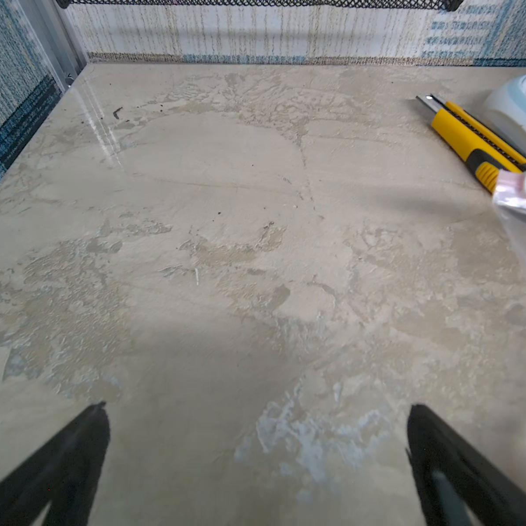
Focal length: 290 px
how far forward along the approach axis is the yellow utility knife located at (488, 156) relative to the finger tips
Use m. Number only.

0.173

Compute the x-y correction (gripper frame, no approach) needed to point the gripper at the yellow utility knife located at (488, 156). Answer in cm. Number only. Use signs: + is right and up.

[18.0, 5.0]

